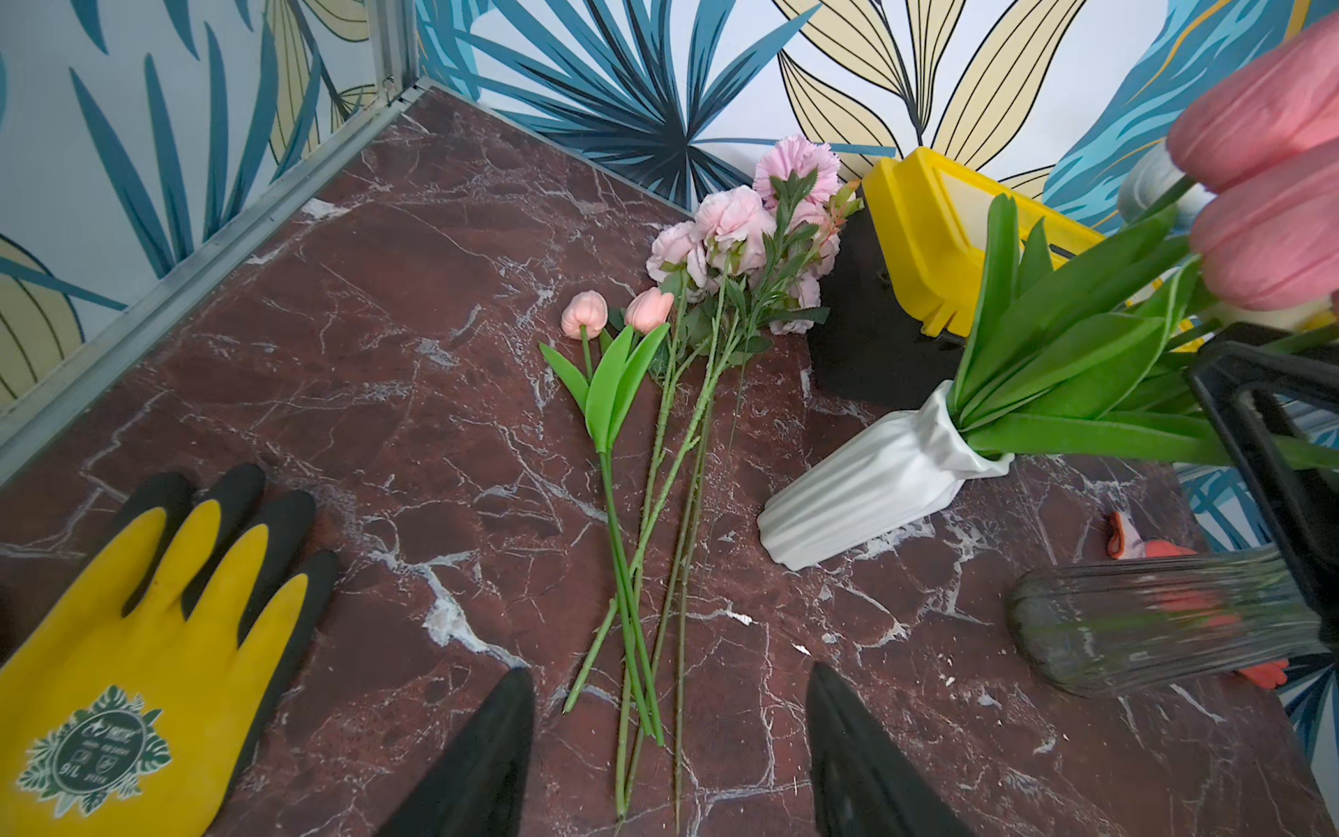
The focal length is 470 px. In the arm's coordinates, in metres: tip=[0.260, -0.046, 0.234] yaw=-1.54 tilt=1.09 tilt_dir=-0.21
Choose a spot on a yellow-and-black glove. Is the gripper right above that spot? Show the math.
Yellow-and-black glove: pixel (146, 616)
Where the gripper would land: (509, 717)
Error right in the picture: about -0.175 m
Error up in the picture: about 0.036 m
Picture right, in the arm's axes = (cos(yaw), sin(yaw)) = (cos(-1.54), sin(-1.54)) = (0.031, -1.000)
Picture up, in the arm's axes = (-sin(yaw), cos(yaw)) = (1.000, 0.031)
Move = error right * picture right + error up * picture up = -0.175 * (0.031, -1.000) + 0.036 * (1.000, 0.031) = (0.031, 0.176) m
Goal = tip + move = (0.260, -0.046) + (0.031, 0.176) = (0.291, 0.130) m
Length of the move = sqrt(0.031^2 + 0.176^2) = 0.179 m
Lined up (within 0.02 m)? 0.179 >= 0.02, so no
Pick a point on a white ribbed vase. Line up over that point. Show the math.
White ribbed vase: pixel (870, 492)
Where the gripper would land: (509, 717)
Error right in the picture: about 0.177 m
Error up in the picture: about 0.108 m
Picture right, in the arm's axes = (cos(yaw), sin(yaw)) = (cos(-1.54), sin(-1.54)) = (0.031, -1.000)
Picture up, in the arm's axes = (-sin(yaw), cos(yaw)) = (1.000, 0.031)
Move = error right * picture right + error up * picture up = 0.177 * (0.031, -1.000) + 0.108 * (1.000, 0.031) = (0.113, -0.174) m
Goal = tip + move = (0.260, -0.046) + (0.113, -0.174) = (0.373, -0.220) m
Length of the move = sqrt(0.113^2 + (-0.174)^2) = 0.207 m
Lined up before moving (within 0.02 m)? 0.207 >= 0.02, so no
